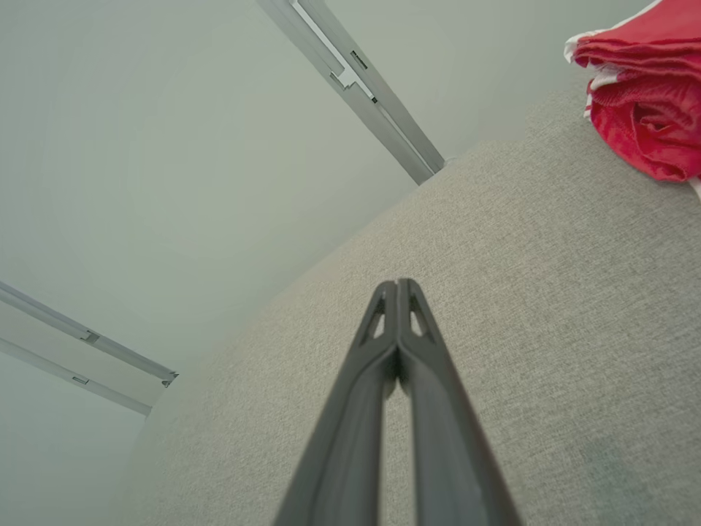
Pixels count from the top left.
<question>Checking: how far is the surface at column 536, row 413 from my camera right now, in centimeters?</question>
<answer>16.8 centimeters</answer>
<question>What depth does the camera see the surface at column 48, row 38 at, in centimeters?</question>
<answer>62.8 centimeters</answer>
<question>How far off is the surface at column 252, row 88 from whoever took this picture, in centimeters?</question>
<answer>65.2 centimeters</answer>
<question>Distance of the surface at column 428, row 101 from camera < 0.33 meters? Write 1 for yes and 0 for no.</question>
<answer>0</answer>
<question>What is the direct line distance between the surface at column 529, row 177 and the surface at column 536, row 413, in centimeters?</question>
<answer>18.7 centimeters</answer>
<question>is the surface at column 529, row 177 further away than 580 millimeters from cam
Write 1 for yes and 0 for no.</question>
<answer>0</answer>
